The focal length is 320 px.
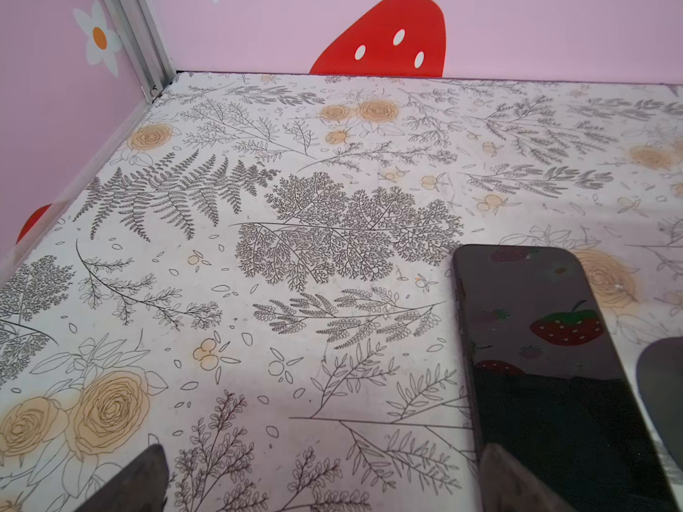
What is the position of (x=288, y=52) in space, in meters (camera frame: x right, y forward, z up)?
(-0.060, 0.360, 0.208)

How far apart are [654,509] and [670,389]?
0.182 ft

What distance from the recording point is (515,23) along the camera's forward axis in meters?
0.315

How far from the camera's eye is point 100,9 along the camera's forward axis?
0.330m

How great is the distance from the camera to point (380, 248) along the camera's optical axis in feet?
0.672

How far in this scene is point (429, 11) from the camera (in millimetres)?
319

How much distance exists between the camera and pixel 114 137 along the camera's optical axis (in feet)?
1.044

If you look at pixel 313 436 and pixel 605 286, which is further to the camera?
pixel 605 286

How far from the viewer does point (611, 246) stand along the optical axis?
0.662ft

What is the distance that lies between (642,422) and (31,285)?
337 millimetres

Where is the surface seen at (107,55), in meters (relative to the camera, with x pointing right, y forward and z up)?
(-0.251, 0.341, 0.200)

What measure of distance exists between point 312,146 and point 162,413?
0.212 metres

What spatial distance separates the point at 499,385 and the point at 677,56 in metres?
0.383

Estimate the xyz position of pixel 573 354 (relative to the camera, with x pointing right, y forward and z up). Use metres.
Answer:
(0.112, 0.157, -0.046)

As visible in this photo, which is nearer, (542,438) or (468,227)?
(542,438)

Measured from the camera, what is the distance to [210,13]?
338 millimetres

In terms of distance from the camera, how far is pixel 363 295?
185mm

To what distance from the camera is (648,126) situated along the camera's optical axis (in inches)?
10.76

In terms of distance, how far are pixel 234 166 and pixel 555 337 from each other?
0.800ft

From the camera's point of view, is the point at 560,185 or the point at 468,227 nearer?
the point at 468,227

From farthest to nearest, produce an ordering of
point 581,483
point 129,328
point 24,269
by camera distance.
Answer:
point 24,269
point 129,328
point 581,483

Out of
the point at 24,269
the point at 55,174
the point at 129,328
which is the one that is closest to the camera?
the point at 129,328

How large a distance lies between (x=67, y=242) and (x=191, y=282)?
106 millimetres
